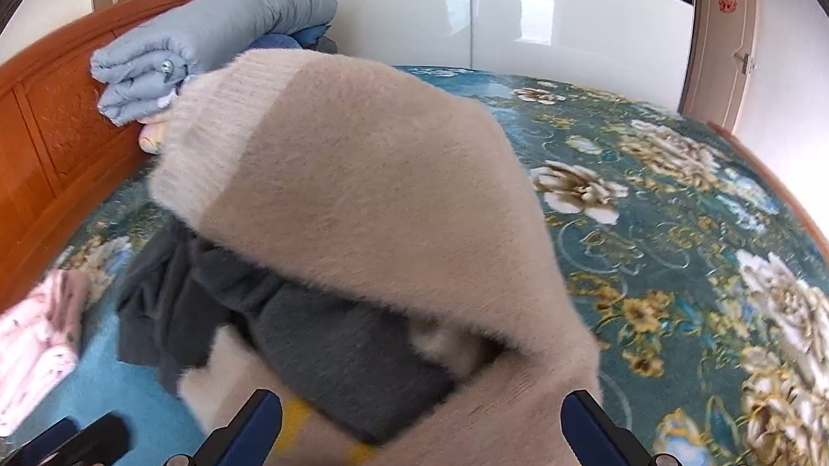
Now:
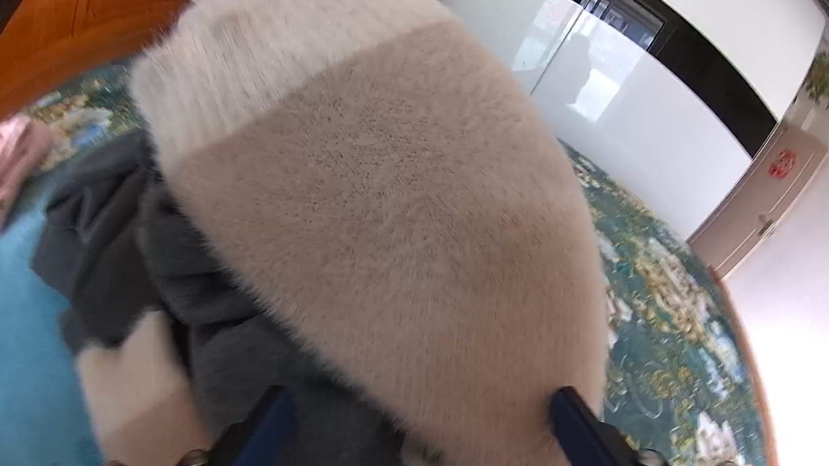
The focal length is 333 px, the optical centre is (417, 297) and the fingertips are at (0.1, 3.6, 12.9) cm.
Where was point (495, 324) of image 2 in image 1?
[416, 213]
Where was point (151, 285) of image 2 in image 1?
[214, 302]
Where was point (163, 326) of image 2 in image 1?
[232, 331]
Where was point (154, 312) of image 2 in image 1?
[223, 326]
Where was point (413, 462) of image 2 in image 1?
[417, 338]
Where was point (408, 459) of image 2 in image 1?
[416, 340]
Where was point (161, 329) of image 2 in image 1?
[231, 334]
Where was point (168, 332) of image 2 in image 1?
[236, 333]
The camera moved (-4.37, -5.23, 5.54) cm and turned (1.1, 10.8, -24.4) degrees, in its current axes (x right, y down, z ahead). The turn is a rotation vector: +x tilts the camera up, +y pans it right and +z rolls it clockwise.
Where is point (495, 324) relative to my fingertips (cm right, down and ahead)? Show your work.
In image 1: (416, 213)
Lens distortion: small
Corrected for the turn = (416, 213) rotated by (-1.1, -10.8, 24.4) degrees = (388, 213)
Parallax in y = 213 - 324 = -111 px
Pixels from centre = 213 - 297 = -84 px
Depth = (focal length * move down - pixels from centre * move ahead) / parallax = (333 * (-5.23) - (-84) * 5.54) / (-111) = (-1741.59 - (-465.36)) / (-111) = -1276.23 / (-111) = 11.5 cm
Right of the camera = (x - centre x) * depth / focal length = (495 - 417) * 11.5 / 333 = 2.7 cm
Down from the camera = (y - centre y) * depth / focal length = (324 - 297) * 11.5 / 333 = 0.9 cm
Offset = (right, down, depth) - fingertips = (2.7, 0.9, 11.5) - (0.1, 3.6, 12.9) = (2.6, -2.7, -1.4) cm
Between the fingers? no
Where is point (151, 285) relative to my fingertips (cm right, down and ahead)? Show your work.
In image 1: (214, 302)
Lens distortion: too large to triangulate
Depth by eye ≈ 13.5 cm
Right of the camera ≈ -14.2 cm
Down from the camera ≈ -0.6 cm
Offset = (right, down, depth) - fingertips = (-14.2, -0.6, 13.5) - (0.1, 3.6, 12.9) = (-14.3, -4.2, 0.6) cm
Between the fingers? no
